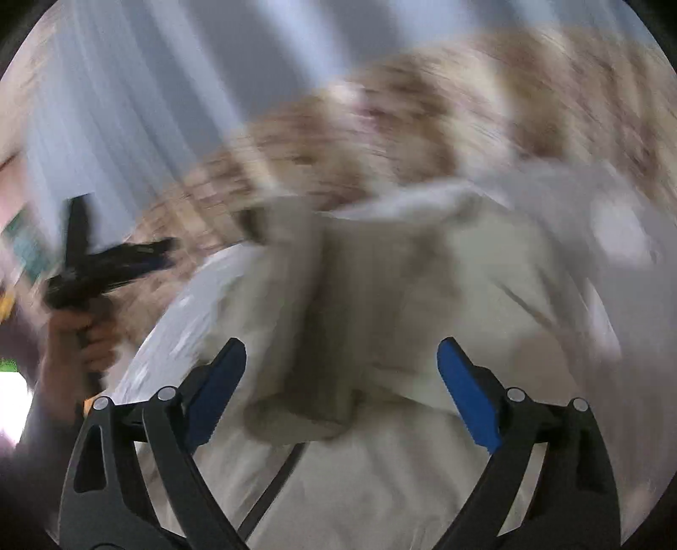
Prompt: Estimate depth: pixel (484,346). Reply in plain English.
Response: Close to 0.175 metres.

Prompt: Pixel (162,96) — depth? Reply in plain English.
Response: About 0.460 metres from the camera.

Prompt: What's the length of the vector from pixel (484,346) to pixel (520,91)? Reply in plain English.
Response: Somewhere around 0.560 metres.

